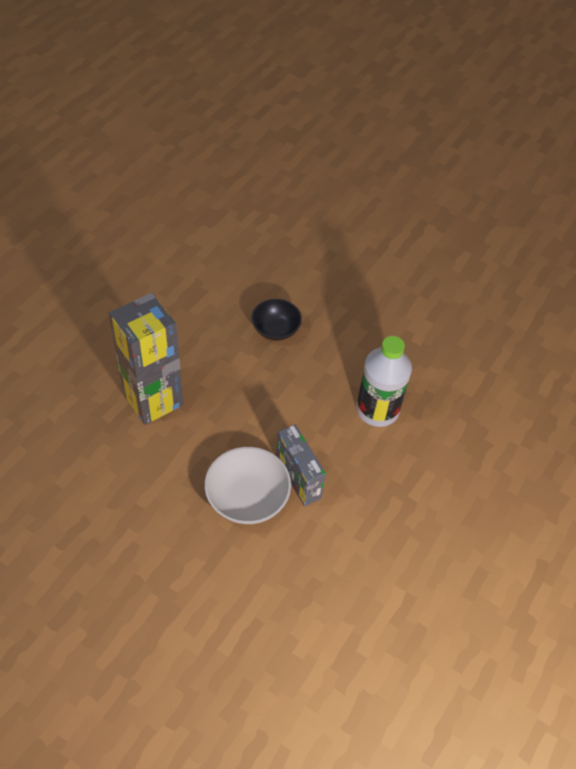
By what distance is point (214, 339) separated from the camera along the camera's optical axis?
1.349 m

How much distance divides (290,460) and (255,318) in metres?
0.284

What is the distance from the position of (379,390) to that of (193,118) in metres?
0.759

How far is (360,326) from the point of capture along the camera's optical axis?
1.379m

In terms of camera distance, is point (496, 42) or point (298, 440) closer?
point (298, 440)

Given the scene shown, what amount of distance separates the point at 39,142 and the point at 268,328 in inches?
23.88

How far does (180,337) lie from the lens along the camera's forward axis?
4.420ft

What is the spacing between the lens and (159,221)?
1.490 metres

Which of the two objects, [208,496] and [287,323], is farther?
[287,323]

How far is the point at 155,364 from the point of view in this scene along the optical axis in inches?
45.55

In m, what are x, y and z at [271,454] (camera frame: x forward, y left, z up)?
(1.198, 0.024, -0.098)

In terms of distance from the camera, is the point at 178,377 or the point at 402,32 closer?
the point at 178,377

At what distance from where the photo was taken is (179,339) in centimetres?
134.5

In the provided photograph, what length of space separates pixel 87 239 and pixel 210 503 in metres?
0.562

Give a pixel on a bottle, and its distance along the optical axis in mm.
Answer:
(384, 383), 1182 mm

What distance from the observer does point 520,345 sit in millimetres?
1372

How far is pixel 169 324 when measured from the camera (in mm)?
1115

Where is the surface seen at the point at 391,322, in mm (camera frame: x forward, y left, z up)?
(1386, -167, 100)
